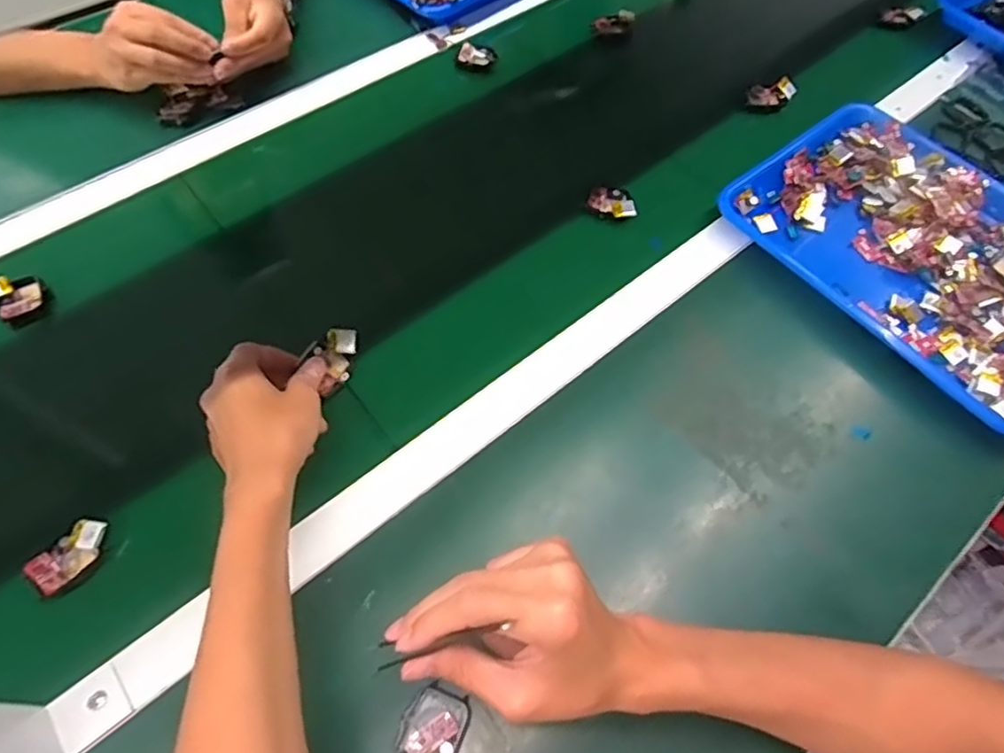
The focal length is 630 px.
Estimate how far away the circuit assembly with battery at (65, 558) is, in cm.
44.8
